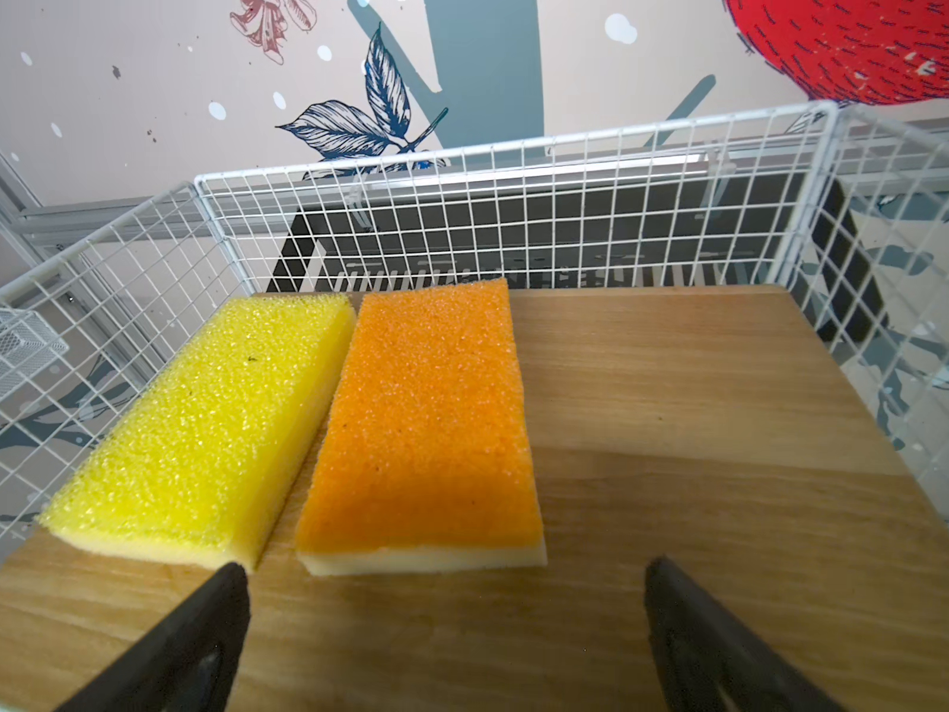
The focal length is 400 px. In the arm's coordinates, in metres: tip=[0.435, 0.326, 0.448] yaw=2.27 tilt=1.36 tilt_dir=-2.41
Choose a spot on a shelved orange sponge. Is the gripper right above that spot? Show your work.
Shelved orange sponge: pixel (422, 490)
Where the gripper would land: (454, 617)
Offset right in the picture ≈ -0.006 m
Offset up in the picture ≈ 0.024 m
Picture right, in the arm's axes = (cos(yaw), sin(yaw)) = (cos(2.27), sin(2.27)) = (-0.644, 0.765)
Picture up, in the arm's axes = (-sin(yaw), cos(yaw)) = (-0.765, -0.644)
Move = offset right × picture right + offset up × picture up = -0.006 × (-0.644, 0.765) + 0.024 × (-0.765, -0.644) = (-0.014, -0.020) m
Target = tip + move = (0.435, 0.326) + (-0.014, -0.020) = (0.421, 0.306) m
Distance to move = √((-0.014)² + (-0.020)²) = 0.024 m
Lined up (within 0.02 m)? 0.024 ≥ 0.02, so no
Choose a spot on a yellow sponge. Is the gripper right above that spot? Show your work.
Yellow sponge: pixel (177, 495)
Where the gripper would land: (454, 617)
Offset right in the picture ≈ -0.084 m
Offset up in the picture ≈ 0.029 m
Picture right, in the arm's axes = (cos(yaw), sin(yaw)) = (cos(2.27), sin(2.27)) = (-0.644, 0.765)
Picture up, in the arm's axes = (-sin(yaw), cos(yaw)) = (-0.765, -0.644)
Move = offset right × picture right + offset up × picture up = -0.084 × (-0.644, 0.765) + 0.029 × (-0.765, -0.644) = (0.032, -0.083) m
Target = tip + move = (0.435, 0.326) + (0.032, -0.083) = (0.467, 0.243) m
Distance to move = √(0.032² + (-0.083)²) = 0.089 m
Lined up (within 0.02 m)? 0.089 ≥ 0.02, so no
